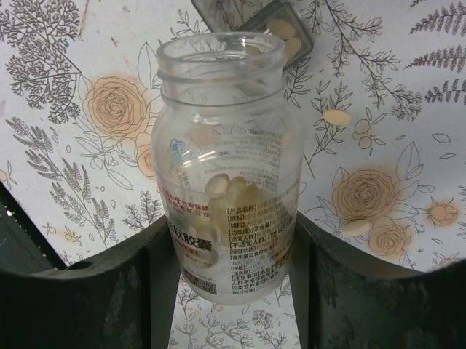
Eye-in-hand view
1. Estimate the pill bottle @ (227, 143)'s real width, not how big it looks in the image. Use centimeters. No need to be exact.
5 cm or so.
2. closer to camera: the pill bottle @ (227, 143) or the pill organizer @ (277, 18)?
The pill bottle is closer to the camera.
